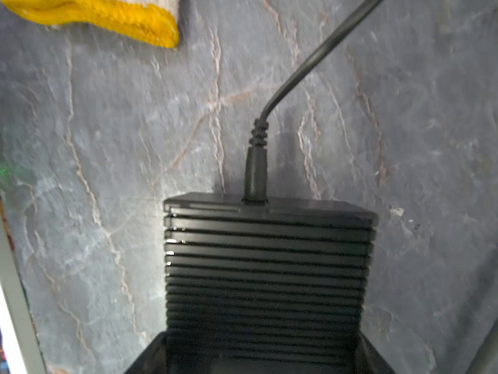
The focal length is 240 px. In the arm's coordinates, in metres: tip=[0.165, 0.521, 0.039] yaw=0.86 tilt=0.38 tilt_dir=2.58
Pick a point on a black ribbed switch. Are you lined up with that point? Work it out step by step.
Black ribbed switch: at (267, 268)
Where the gripper would land: (252, 345)
Error right in the image ≈ 0.005 m
Error up in the image ≈ 0.034 m
Image right, in the arm's axes = (cos(yaw), sin(yaw)) = (cos(0.86), sin(0.86)) = (0.652, 0.758)
Image up, in the arm's axes = (-sin(yaw), cos(yaw)) = (-0.758, 0.652)
Move = error right × image right + error up × image up = 0.005 × (0.652, 0.758) + 0.034 × (-0.758, 0.652) = (-0.023, 0.026) m
New position = tip + move = (0.165, 0.521) + (-0.023, 0.026) = (0.142, 0.547) m
Length of the move = √((-0.023)² + 0.026²) = 0.035 m
Lined up (within 0.02 m)? 0.035 ≥ 0.02, so no
